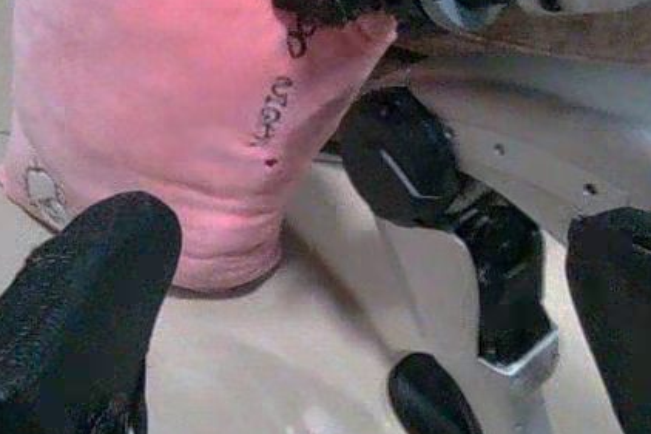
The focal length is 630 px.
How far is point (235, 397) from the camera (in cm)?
57.0
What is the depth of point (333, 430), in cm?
58.1
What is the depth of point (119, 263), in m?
0.077
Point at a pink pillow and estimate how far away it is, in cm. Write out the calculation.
Position in the image: (159, 84)
Edges: (14, 36), (374, 64)
Apparent size = √((374 - 14)² + (64 - 36)²) = 361 px
Actual size ≈ 25.3 cm
Distance = focal length × actual size / apparent size = 630 × 25.3 / 361 = 44.2 cm
